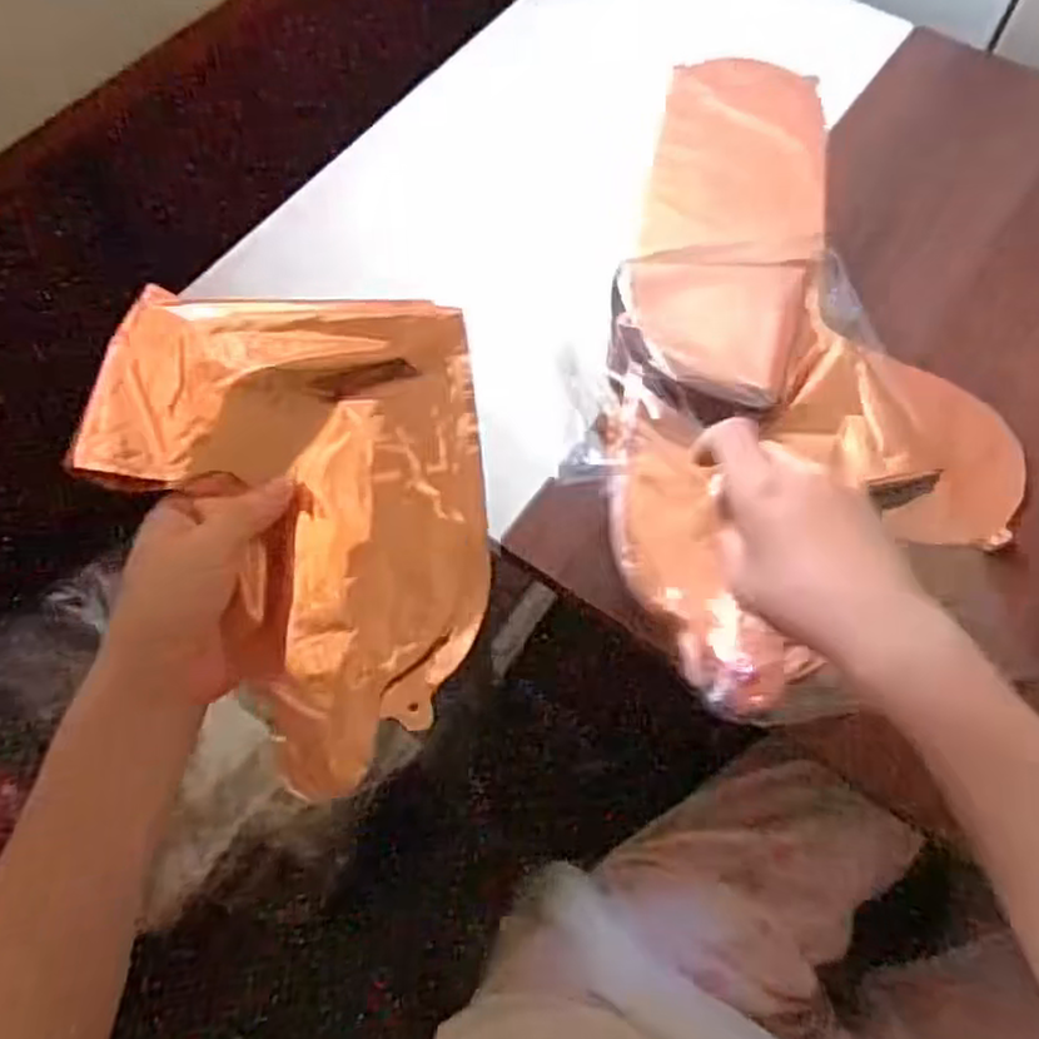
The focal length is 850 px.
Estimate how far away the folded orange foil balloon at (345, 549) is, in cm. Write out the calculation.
Endpoints: (303, 299), (303, 796)
Physical size ~ 21.6 cm
Apparent size = 796 - 299 = 497 px
Depth = focal length * physical size / apparent size = 850 * 21.6 / 497 = 36.9 cm
